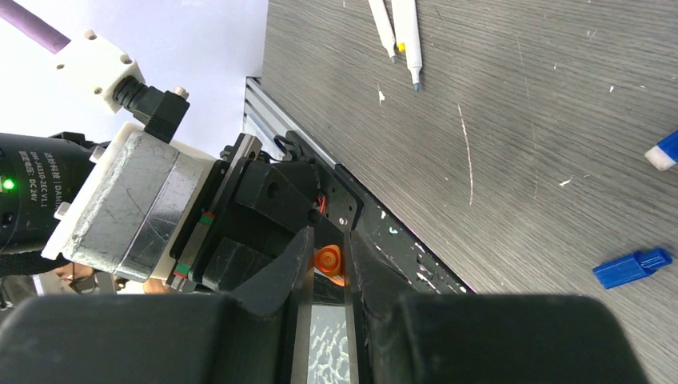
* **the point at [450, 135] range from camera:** 286 millimeters
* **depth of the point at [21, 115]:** 504 millimeters
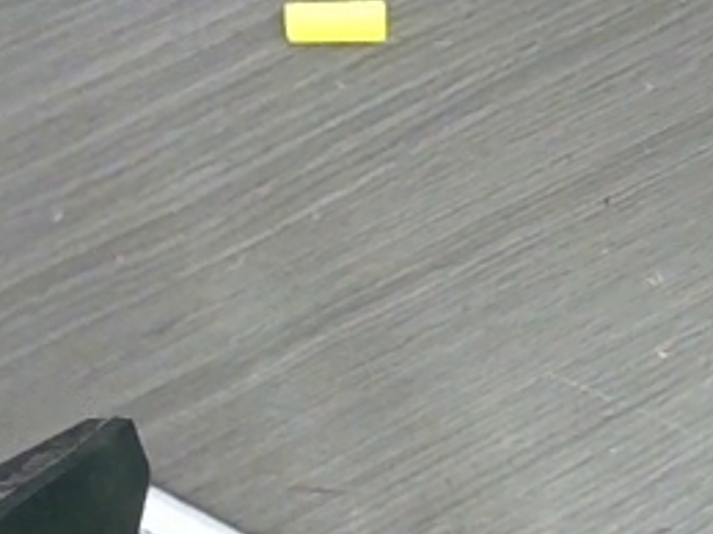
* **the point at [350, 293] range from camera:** 355 millimeters
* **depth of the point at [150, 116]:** 369 millimeters
